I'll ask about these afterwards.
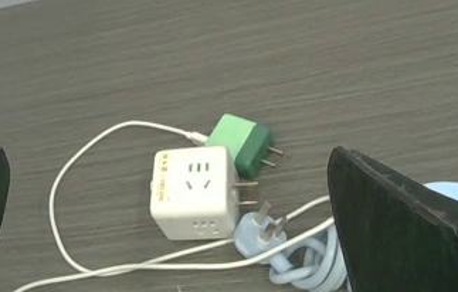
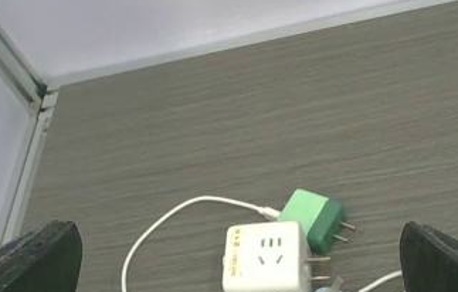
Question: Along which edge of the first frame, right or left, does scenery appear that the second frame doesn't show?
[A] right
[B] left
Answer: [A] right

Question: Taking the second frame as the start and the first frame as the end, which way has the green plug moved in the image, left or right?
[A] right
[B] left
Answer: [B] left

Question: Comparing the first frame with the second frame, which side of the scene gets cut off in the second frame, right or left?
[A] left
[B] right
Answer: [B] right

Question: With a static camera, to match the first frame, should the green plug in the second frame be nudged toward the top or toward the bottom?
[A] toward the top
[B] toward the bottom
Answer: [A] toward the top

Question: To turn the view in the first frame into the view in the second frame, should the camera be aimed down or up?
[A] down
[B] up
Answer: [B] up

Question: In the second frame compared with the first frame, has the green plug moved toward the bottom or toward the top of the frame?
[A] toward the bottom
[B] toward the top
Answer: [A] toward the bottom

